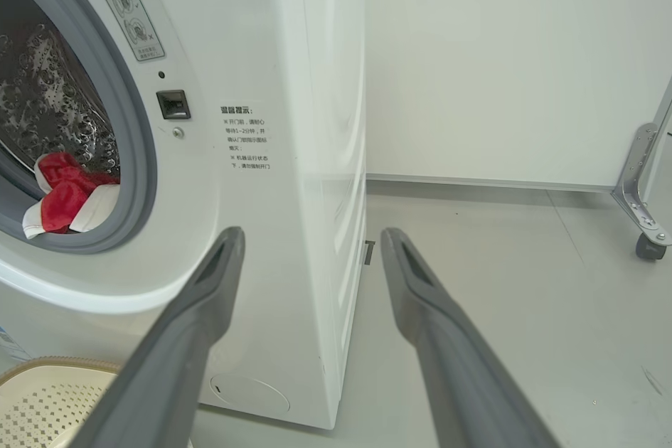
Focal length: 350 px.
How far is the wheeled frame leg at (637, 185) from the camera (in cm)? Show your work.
True size ≈ 24.3 cm
Edges: (632, 141), (647, 259)
Size in the image = √((647 − 632)² + (259 − 141)²) = 119 px
Distance from the camera = focal length × true size ÷ size in the image = 350 × 24.3 ÷ 119 = 71.5 cm
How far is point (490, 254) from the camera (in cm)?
75.7
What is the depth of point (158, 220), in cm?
33.1
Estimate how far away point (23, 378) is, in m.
0.456
